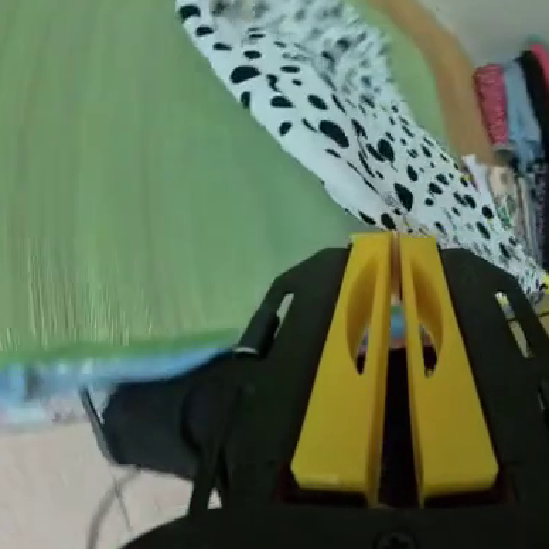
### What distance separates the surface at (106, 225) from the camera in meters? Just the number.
0.268

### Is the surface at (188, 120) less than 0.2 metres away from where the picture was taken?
no

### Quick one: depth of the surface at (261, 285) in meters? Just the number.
0.341

